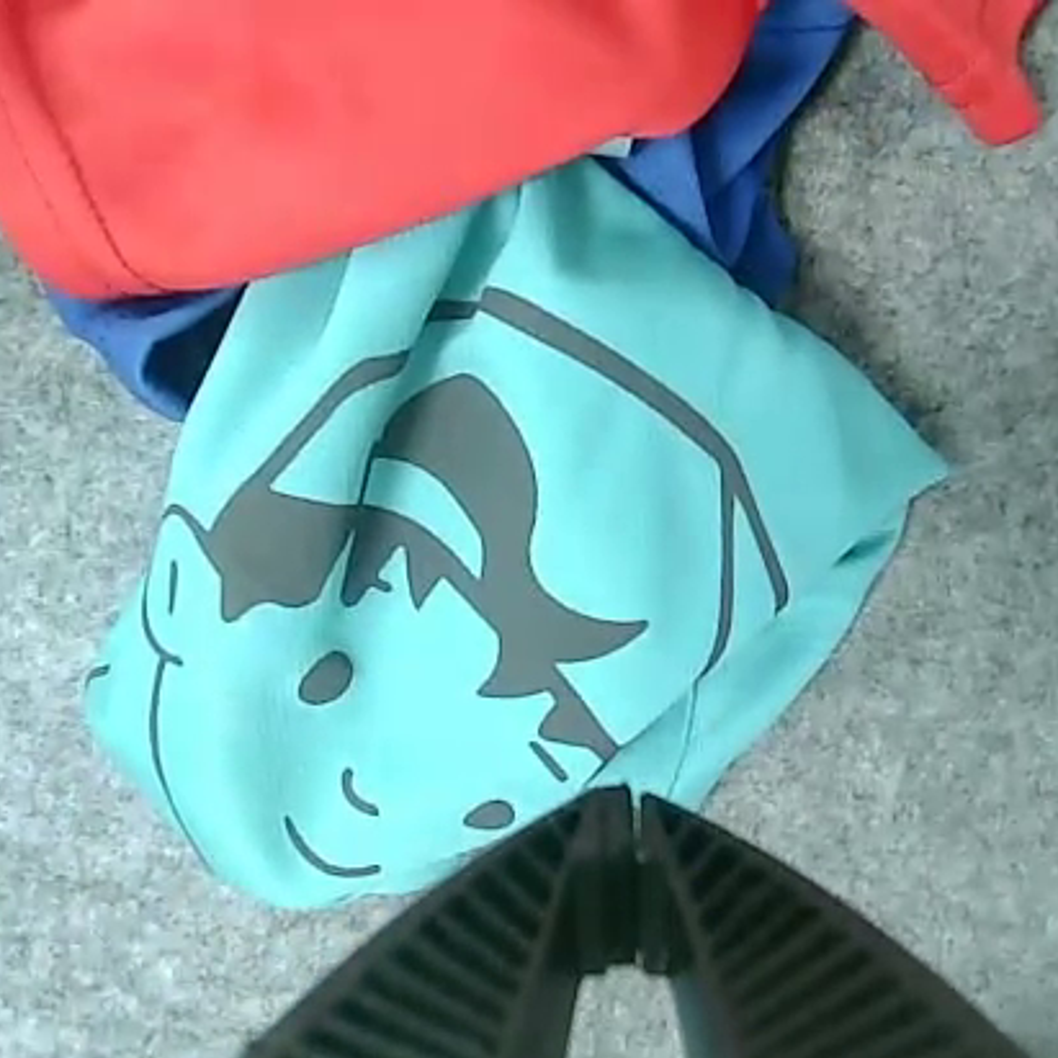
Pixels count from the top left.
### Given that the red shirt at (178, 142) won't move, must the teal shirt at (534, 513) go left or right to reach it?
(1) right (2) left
2

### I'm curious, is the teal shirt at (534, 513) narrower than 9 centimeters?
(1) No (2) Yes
1

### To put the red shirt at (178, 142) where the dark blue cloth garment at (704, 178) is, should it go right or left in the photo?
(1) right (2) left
1

